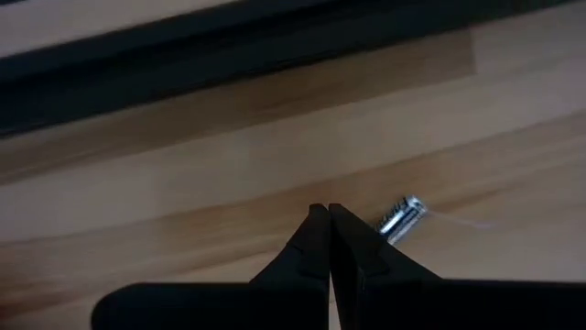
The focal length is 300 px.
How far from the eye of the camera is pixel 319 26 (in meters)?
0.090

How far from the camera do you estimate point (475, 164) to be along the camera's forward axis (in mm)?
115

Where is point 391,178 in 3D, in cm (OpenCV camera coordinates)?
(3.7, 0.4, 11.5)

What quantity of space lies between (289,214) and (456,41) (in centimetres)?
8.9

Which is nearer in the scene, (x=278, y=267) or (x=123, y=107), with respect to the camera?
(x=278, y=267)

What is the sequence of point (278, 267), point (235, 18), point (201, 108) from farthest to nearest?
point (201, 108), point (235, 18), point (278, 267)

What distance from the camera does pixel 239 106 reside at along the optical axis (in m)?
0.108

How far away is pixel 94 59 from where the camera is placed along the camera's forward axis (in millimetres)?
88

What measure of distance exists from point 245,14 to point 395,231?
0.310ft

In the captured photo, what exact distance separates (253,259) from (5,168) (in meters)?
0.098

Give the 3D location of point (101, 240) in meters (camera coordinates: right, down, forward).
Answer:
(-0.076, 0.029, 0.115)

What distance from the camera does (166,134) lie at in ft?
0.357

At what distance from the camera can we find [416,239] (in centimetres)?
11.9

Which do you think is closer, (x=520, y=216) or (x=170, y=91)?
(x=170, y=91)

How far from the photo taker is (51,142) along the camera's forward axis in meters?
0.108

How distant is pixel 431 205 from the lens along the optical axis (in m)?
0.117

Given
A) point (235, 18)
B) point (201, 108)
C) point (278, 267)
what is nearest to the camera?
point (278, 267)

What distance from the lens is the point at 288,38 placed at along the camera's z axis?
90mm

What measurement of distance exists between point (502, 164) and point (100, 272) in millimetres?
165

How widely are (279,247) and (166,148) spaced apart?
0.189ft

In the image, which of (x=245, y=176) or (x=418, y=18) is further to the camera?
(x=245, y=176)

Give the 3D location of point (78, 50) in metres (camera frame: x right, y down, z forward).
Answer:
(-0.065, -0.035, 0.087)

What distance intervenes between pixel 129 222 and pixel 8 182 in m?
0.046
